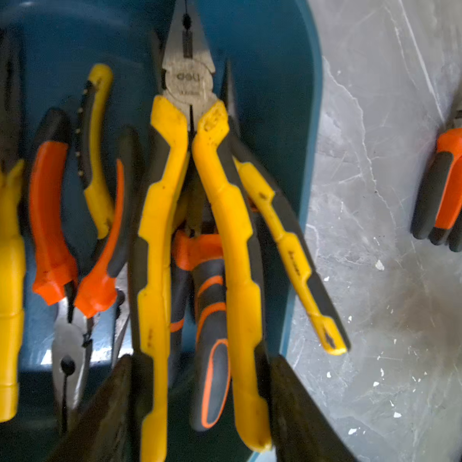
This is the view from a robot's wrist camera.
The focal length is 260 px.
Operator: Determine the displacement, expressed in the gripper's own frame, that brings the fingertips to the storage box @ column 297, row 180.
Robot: The gripper should go 0.046 m right, 0.051 m up and 0.052 m forward.
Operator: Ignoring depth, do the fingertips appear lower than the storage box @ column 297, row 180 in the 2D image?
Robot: Yes.
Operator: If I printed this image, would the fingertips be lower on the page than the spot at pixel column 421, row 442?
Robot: No.
